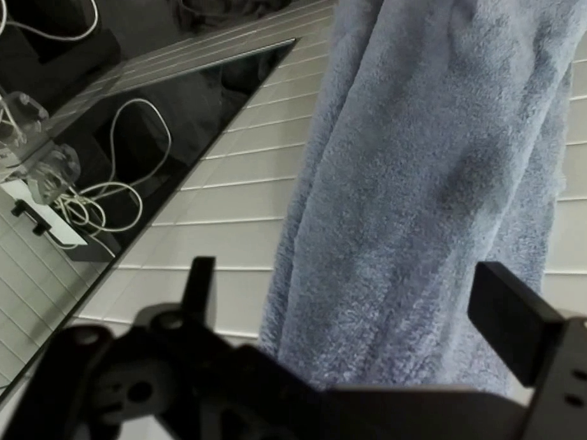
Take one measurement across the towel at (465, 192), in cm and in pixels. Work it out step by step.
Real size: about 15.2 cm
Endpoints: (305, 158), (555, 211)
Apparent size = sqrt((555 - 305)^2 + (211 - 158)^2) = 256 px
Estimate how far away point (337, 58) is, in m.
0.410
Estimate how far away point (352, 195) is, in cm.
26.0
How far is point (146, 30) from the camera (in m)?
1.581
